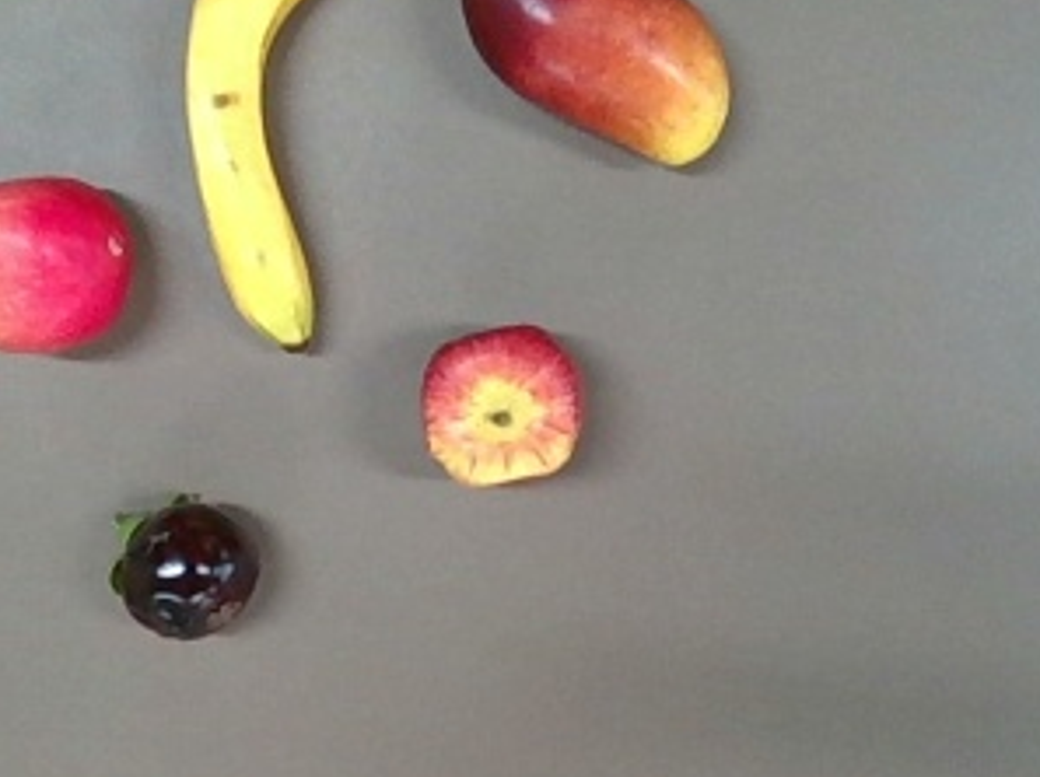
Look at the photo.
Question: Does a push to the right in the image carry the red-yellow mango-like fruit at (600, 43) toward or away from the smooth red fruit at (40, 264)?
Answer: away from

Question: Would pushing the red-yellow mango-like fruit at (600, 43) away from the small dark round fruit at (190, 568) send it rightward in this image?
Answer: yes

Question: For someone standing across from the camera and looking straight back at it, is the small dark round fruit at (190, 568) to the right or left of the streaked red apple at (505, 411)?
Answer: right

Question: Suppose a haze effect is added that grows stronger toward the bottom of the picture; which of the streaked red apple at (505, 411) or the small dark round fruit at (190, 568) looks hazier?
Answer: the small dark round fruit

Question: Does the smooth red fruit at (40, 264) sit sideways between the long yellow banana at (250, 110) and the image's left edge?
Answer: yes

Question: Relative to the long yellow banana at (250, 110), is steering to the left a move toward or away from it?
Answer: toward

